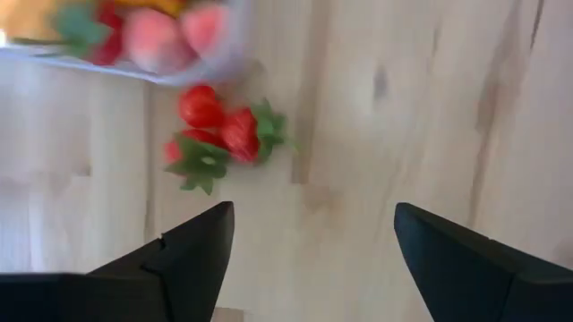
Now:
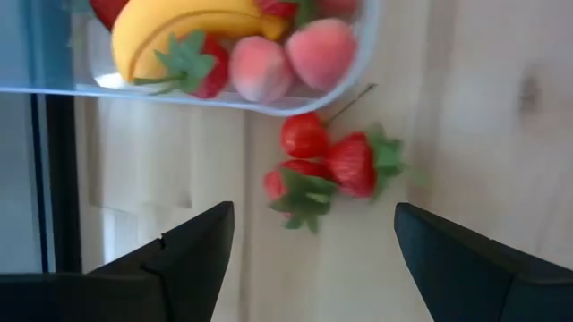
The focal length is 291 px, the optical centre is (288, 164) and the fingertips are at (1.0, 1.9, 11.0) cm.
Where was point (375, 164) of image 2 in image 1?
[256, 132]
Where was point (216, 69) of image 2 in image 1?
[111, 38]
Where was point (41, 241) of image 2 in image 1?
out of view
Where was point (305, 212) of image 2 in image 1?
[201, 176]
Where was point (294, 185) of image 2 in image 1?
[190, 150]
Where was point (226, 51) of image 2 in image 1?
[120, 20]
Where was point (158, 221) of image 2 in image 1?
[54, 190]
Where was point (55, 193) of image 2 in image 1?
out of view
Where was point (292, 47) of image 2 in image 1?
[185, 23]
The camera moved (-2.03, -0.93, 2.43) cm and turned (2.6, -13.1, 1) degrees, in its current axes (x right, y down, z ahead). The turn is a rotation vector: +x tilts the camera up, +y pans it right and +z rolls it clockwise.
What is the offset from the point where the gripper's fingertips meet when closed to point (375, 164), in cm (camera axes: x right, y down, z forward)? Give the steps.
Same point in image 1: (256, 132)
Lens distortion: small
Corrected for the turn = (256, 132) rotated by (-2.6, 13.1, -1) degrees = (322, 145)
Shift in x = 322 − 375 = -53 px
Pixels from centre = 322 − 288 = 34 px
Depth = (focal length × move right − pixels from centre × move ahead) / shift = (291 × (-2.03) − 34 × 2.43) / (-53) = (-590.73 − 82.62) / (-53) = -673.35 / (-53) = 12.7 cm
Right of the camera = (x − centre x) × depth / focal length = (375 − 288) × 12.7 / 291 = 3.8 cm
Down from the camera = (y − centre y) × depth / focal length = (164 − 164) × 12.7 / 291 = 0.0 cm
From the fingertips = (right, down, depth) − fingertips = (3.8, 0.0, 12.7) − (1.0, 1.9, 11.0) = (2.8, -1.9, 1.7) cm
Between the fingers? no
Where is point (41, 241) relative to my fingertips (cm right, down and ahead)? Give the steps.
Same point in image 1: out of view, so can't triangulate
Estimated depth ≈ 20.8 cm
Right of the camera ≈ -18.0 cm
Down from the camera ≈ 5.6 cm
From the fingertips = (right, down, depth) − fingertips = (-18.0, 5.6, 20.8) − (1.0, 1.9, 11.0) = (-19.0, 3.7, 9.8) cm
Between the fingers? no
